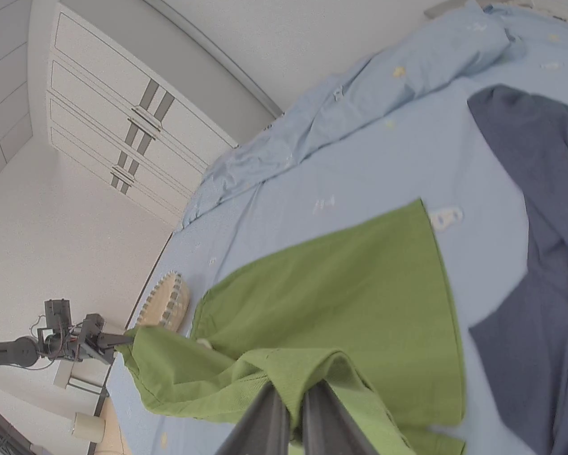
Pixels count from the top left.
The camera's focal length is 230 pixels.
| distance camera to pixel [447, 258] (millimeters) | 223 |
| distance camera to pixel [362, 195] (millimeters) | 386 |
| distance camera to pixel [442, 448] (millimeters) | 111 |
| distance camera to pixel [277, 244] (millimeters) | 476 |
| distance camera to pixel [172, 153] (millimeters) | 1559 |
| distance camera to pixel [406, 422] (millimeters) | 144 |
